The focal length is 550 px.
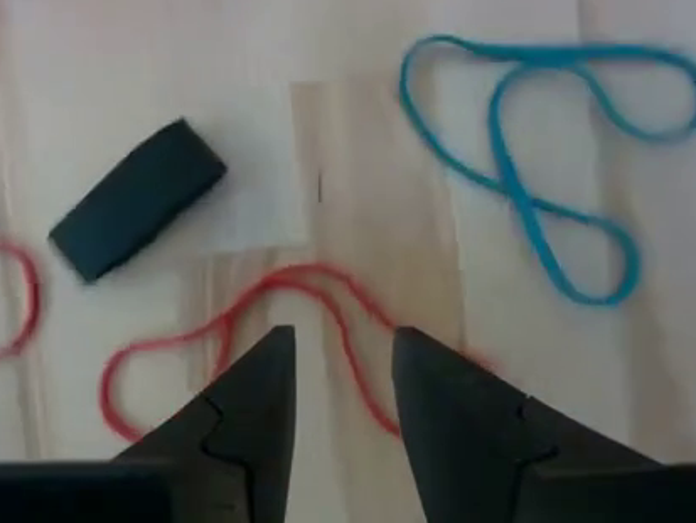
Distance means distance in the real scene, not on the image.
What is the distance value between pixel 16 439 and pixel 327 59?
15.8 cm

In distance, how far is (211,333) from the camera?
6.62 inches

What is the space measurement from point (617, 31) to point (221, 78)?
118mm

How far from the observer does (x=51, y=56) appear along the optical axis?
16.5cm

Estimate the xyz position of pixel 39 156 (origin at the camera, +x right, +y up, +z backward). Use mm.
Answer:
(-99, 34, -166)

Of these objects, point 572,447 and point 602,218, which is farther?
point 602,218

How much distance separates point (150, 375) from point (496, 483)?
131 mm

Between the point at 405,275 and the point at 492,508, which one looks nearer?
the point at 492,508

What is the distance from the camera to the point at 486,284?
0.551 feet

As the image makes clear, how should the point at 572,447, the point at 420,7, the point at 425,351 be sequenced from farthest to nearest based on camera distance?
the point at 420,7 > the point at 425,351 > the point at 572,447

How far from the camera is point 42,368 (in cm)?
16.8

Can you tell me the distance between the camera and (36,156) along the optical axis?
0.166m

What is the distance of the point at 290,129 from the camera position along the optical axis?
166 millimetres

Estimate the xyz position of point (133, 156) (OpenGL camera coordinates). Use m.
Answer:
(-0.060, 0.029, -0.147)

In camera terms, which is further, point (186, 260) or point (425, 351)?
point (186, 260)

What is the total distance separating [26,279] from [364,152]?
0.116 metres

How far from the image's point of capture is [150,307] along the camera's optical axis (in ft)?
0.550

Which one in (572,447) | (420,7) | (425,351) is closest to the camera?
(572,447)

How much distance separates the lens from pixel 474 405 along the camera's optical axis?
7.3 centimetres

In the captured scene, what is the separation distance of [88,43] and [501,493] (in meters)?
0.171

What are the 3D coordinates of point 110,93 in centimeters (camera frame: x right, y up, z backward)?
(-7.5, 5.3, -16.6)

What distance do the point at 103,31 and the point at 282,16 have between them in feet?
0.188

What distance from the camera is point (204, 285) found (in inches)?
6.60
